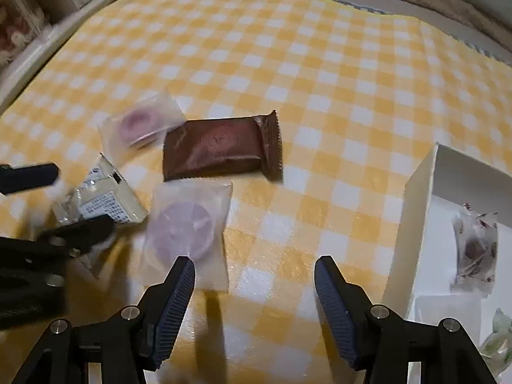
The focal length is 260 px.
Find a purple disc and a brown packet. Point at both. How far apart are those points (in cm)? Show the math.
Purple disc: at (186, 229), depth ≈ 16.3 cm
Brown packet: at (220, 150), depth ≈ 17.9 cm
Gap in the image plane ≈ 5.8 cm
Depth gap = 17.9 − 16.3 = 1.6 cm
Straight-line distance = √(gap in the image plane² + depth gap²) = √(5.8² + 1.6²) = 6.0 cm
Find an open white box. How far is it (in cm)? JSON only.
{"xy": [418, 205], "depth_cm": 12.5}
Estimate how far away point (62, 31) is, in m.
0.314
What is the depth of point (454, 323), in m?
0.056
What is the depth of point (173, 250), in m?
0.156
